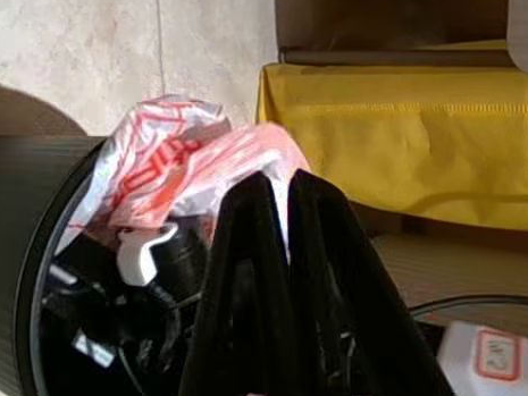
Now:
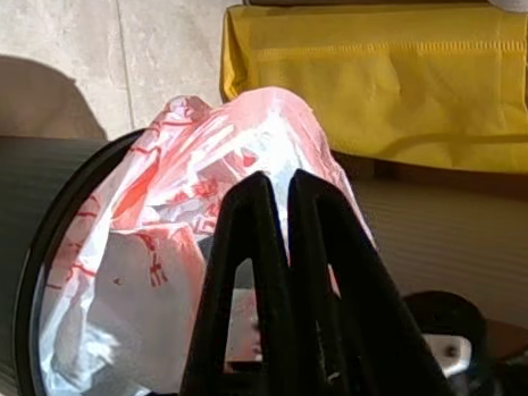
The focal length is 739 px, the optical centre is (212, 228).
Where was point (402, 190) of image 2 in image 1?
[429, 244]
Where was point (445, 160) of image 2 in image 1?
[472, 217]
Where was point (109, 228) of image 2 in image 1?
moved
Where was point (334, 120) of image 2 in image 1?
[363, 174]
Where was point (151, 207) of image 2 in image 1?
moved
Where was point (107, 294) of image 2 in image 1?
moved
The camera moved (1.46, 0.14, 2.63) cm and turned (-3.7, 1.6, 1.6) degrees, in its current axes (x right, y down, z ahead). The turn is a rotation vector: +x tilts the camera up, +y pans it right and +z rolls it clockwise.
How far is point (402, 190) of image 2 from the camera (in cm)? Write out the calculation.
Same point in image 1: (429, 244)
Lens distortion: small
With the camera's turn undone = (429, 244) rotated by (3.7, -1.6, -1.6) degrees = (407, 191)
Disparity in x = 407 - 402 = 5 px, too small to triangulate
Estimated depth: about 93.4 cm
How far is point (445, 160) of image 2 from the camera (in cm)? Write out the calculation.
Same point in image 1: (472, 217)
Lens distortion: small
With the camera's turn undone = (472, 217) rotated by (3.7, -1.6, -1.6) degrees = (449, 163)
Disparity in x = 449 - 445 = 4 px, too small to triangulate
Estimated depth: about 84.4 cm
